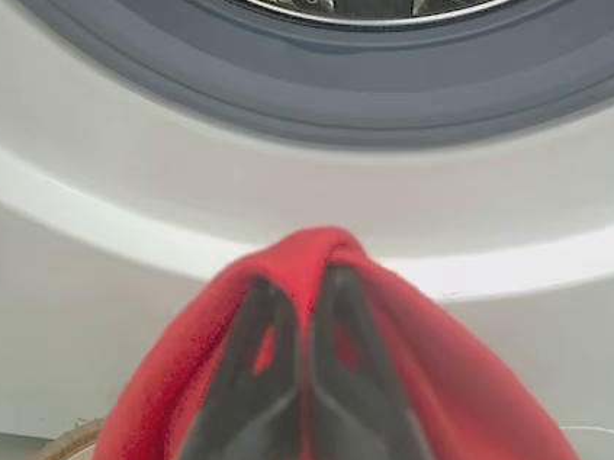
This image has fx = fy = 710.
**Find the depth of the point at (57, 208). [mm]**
327 mm.

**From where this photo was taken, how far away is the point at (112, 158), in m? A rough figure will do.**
0.32 m.

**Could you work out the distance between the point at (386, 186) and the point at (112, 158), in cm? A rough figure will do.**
12 cm.

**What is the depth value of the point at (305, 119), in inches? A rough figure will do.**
12 in.

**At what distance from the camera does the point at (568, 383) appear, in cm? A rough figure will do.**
38 cm.

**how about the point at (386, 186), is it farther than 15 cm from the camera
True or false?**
True.

